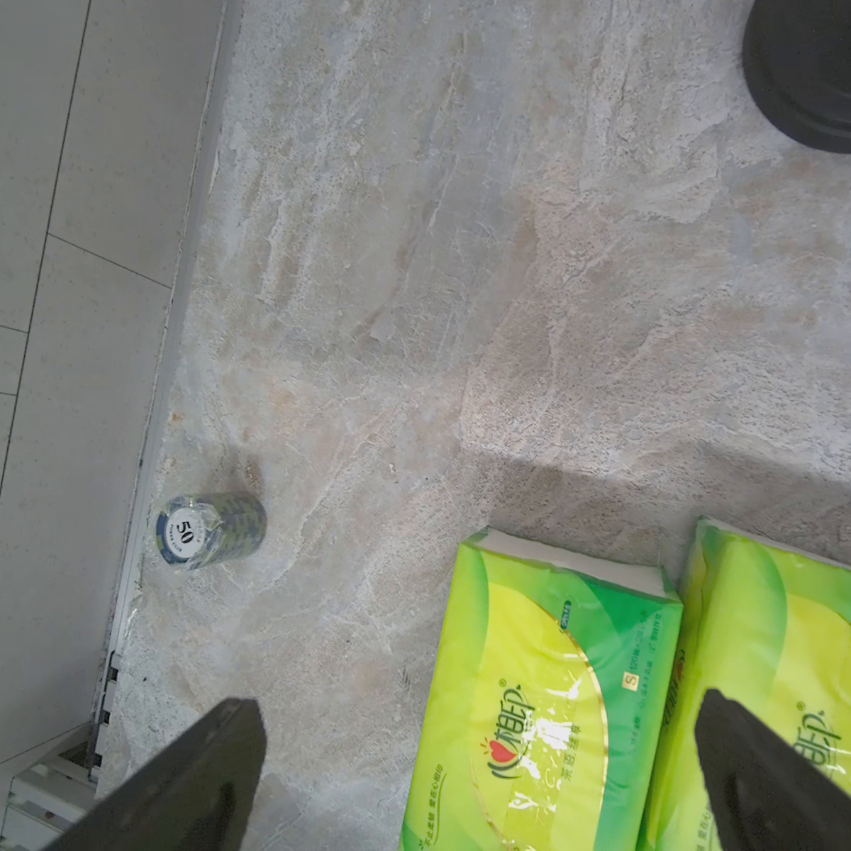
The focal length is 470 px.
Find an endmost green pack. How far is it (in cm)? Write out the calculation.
Pixel: (535, 757)
Endpoints: (431, 687), (657, 733)
Size in pixels = sqrt((657 - 431)^2 + (733 - 687)^2) = 231 px
Real size ≈ 9.1 cm
Distance = focal length * real size / size in pixels = 470 * 9.1 / 231 = 18.5 cm
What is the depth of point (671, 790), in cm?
18.2
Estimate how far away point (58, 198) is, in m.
0.29
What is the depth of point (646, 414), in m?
0.25
